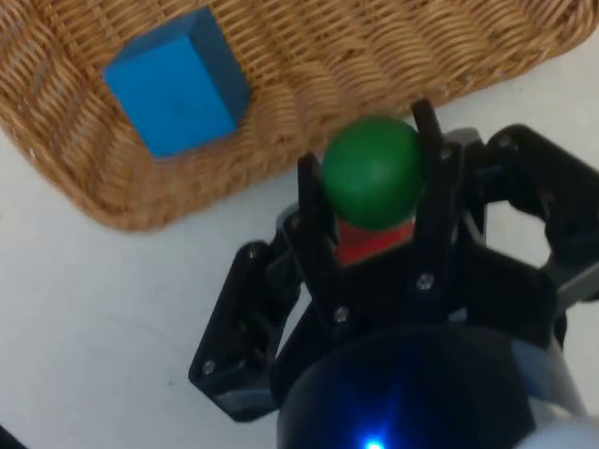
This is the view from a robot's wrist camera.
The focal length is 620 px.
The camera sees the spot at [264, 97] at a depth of 350mm.
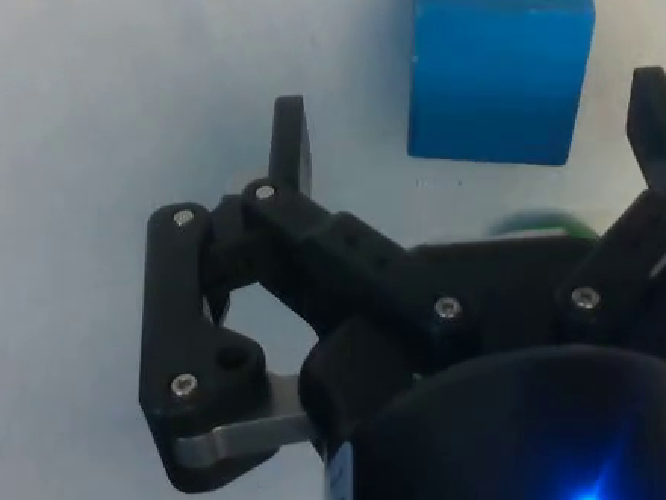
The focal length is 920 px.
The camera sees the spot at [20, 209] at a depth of 368mm.
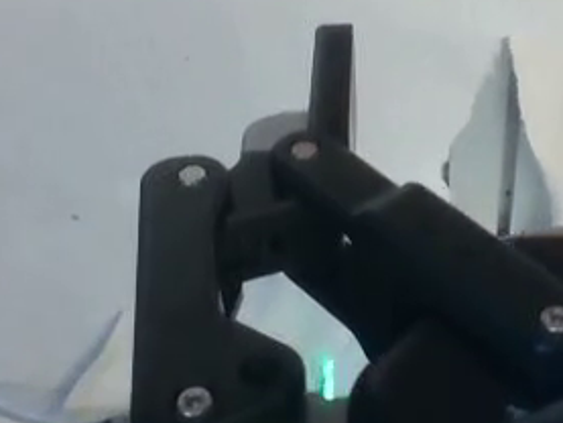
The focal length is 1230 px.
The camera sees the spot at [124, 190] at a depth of 753mm.
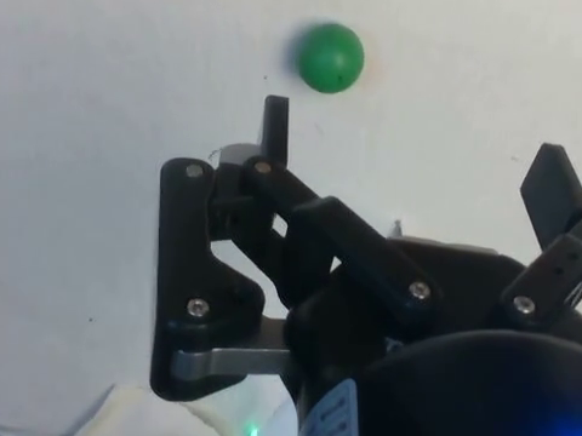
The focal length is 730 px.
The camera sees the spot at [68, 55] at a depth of 507mm.
